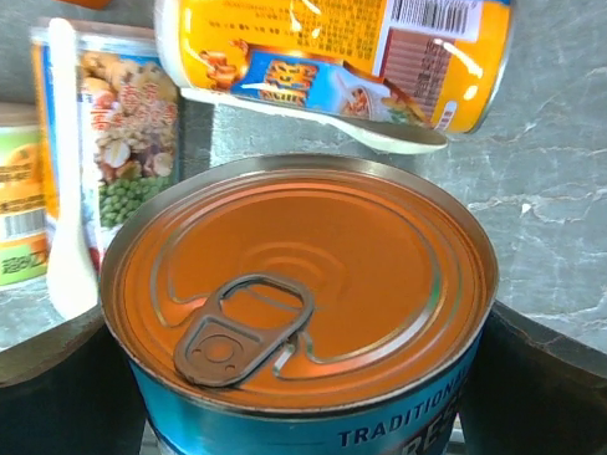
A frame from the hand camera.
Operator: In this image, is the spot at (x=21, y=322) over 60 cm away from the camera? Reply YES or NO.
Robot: NO
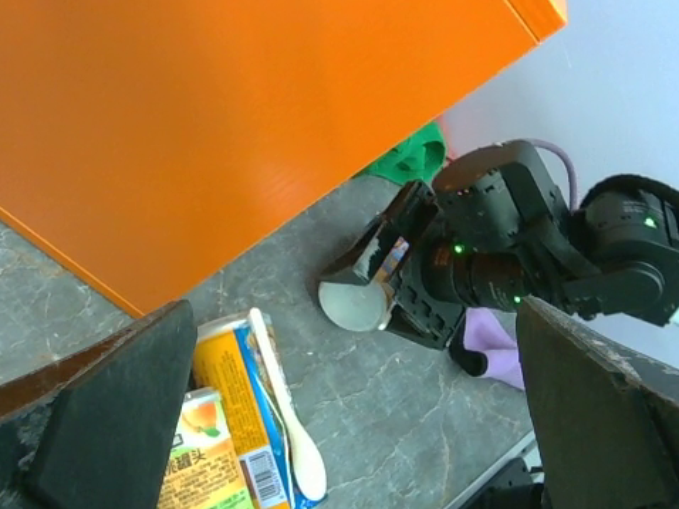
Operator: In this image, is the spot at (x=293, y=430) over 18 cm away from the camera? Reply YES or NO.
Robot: YES
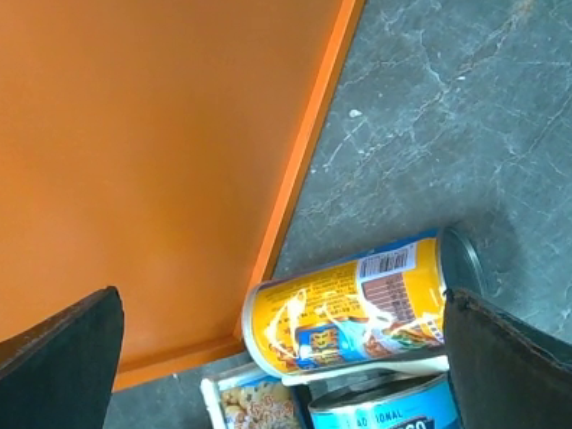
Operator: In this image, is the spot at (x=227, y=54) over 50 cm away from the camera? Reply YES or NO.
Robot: NO
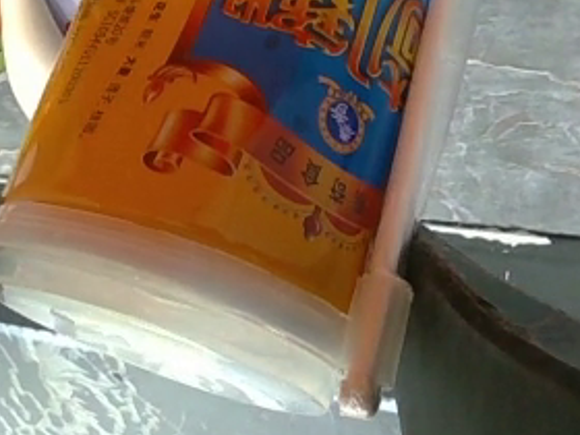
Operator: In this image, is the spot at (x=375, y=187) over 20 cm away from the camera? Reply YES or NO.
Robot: NO
